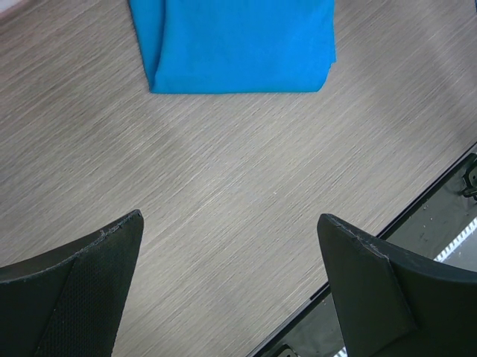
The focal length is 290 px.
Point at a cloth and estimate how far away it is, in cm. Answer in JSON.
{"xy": [203, 46], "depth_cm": 31.0}
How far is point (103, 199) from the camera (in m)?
0.326
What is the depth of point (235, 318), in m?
0.409
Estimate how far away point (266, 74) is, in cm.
33.5
